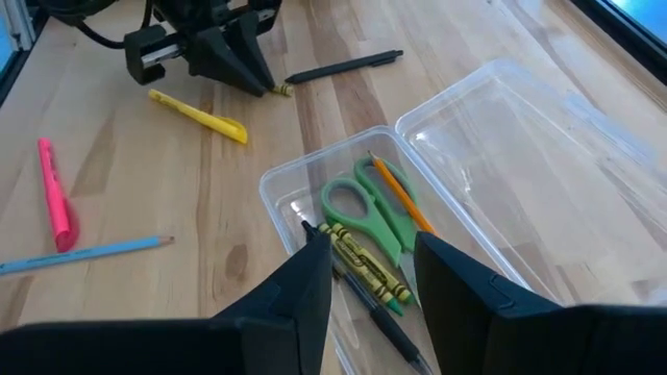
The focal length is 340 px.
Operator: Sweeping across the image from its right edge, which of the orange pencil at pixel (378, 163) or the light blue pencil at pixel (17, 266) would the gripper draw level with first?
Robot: the orange pencil
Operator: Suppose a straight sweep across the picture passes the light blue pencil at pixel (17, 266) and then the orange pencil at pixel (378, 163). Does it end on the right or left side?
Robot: right
